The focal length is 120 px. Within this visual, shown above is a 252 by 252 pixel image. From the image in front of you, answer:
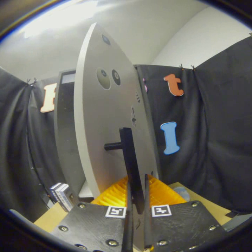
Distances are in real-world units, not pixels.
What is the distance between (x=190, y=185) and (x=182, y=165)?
13.4 centimetres

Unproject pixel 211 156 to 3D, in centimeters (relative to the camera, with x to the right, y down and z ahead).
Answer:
(35.7, 14.5, 37.1)

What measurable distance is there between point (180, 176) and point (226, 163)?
20.5 centimetres

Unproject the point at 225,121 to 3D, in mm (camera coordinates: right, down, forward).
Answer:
(365, -25, 308)

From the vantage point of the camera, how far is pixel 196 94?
1.357 feet

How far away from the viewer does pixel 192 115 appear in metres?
0.41

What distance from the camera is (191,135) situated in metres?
0.40

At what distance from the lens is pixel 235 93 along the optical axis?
245 mm

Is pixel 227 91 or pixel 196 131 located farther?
pixel 196 131

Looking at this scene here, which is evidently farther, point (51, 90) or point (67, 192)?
point (51, 90)

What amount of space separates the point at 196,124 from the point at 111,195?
0.44 metres

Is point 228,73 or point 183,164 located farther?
point 183,164

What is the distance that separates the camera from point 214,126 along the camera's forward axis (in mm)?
365

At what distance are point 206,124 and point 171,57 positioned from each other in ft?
2.16

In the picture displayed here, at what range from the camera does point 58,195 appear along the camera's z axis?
0.21 meters

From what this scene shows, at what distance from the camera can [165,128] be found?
0.41 meters

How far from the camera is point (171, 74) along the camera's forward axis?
1.367 ft

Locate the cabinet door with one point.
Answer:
(109, 119)
